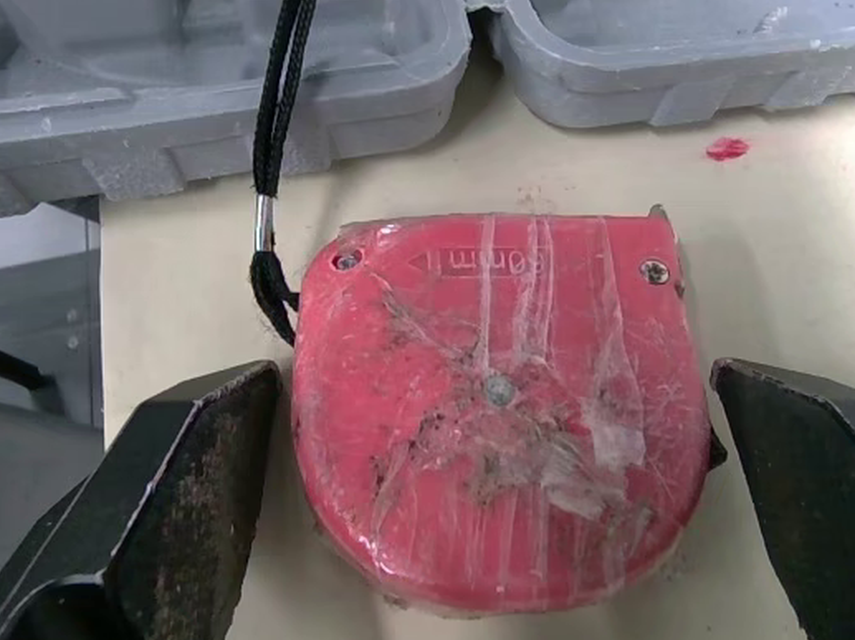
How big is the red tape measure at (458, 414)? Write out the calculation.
Actual span: about 5.5 cm
Edges: (293, 414), (706, 414)
Span in pixels = 706 - 293 = 413 px
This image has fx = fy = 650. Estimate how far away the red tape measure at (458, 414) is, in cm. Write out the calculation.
Depth = focal length * actual span / span in pixels = 650 * 5.5 / 413 = 8.7 cm
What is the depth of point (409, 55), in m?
0.108
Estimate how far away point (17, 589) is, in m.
0.055
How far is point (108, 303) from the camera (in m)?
0.109
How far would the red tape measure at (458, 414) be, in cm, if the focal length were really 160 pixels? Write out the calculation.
Depth = focal length * actual span / span in pixels = 160 * 5.5 / 413 = 2.1 cm
